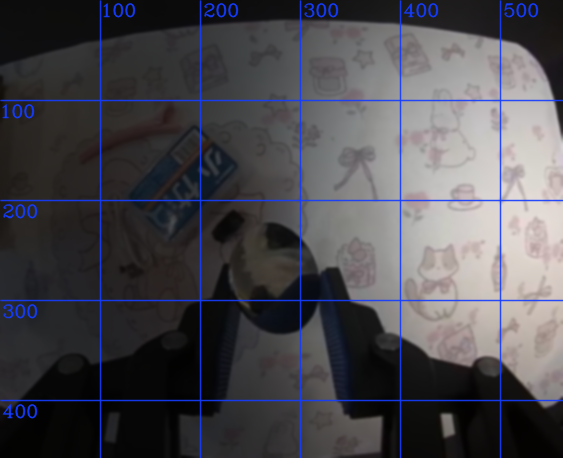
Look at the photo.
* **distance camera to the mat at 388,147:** 27 centimeters.
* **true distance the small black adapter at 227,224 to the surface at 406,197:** 14 centimeters.
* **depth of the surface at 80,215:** 26 centimeters.
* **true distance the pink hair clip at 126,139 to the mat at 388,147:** 22 centimeters.
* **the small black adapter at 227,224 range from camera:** 24 centimeters.
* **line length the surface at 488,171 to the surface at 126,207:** 31 centimeters.
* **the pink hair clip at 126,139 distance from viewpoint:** 26 centimeters.
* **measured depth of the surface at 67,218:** 26 centimeters.
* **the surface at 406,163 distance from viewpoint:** 27 centimeters.
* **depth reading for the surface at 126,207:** 26 centimeters.
